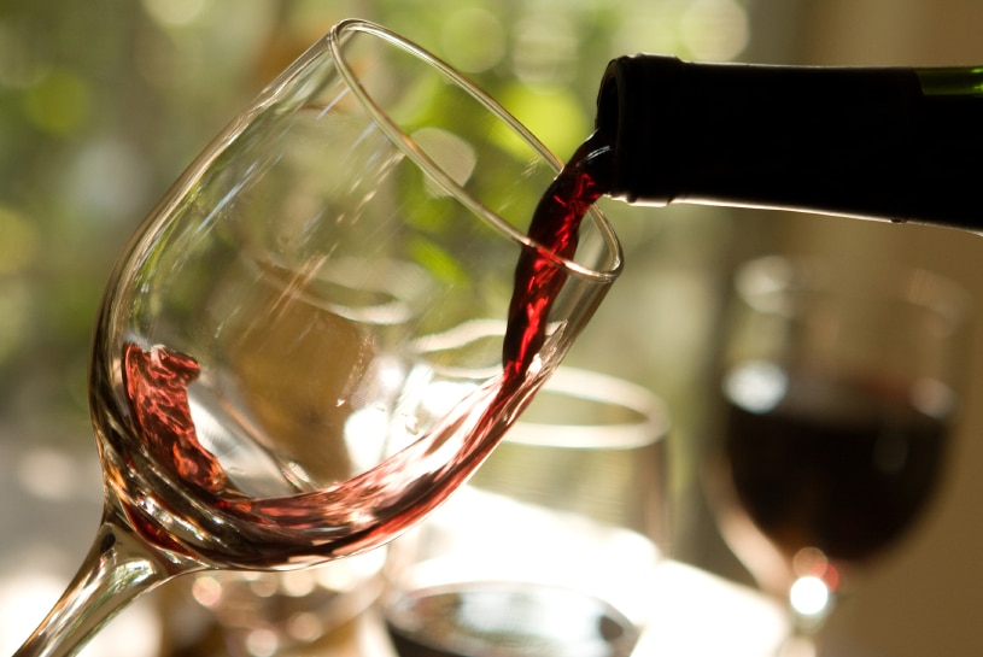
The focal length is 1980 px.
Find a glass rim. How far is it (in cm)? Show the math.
Position in the image: (440, 172)
Opposite edges: (332, 28), (614, 279)
Apparent span = sqrt((614 - 332)^2 + (279 - 28)^2) = 378 px
True span ≈ 7.5 cm
Distance from the camera = focal length * true span / apparent span = 1980 * 7.5 / 378 = 39.3 cm
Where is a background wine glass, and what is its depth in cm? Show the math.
Position in the image: (829, 422)
Opposite edges: (785, 650), (865, 274)
Apparent span = sqrt((865 - 785)^2 + (650 - 274)^2) = 384 px
True span ≈ 13.5 cm
Distance from the camera = focal length * true span / apparent span = 1980 * 13.5 / 384 = 69.6 cm
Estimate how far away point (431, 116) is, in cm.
45.0
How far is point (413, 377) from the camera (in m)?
0.40
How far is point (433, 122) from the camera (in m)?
0.45
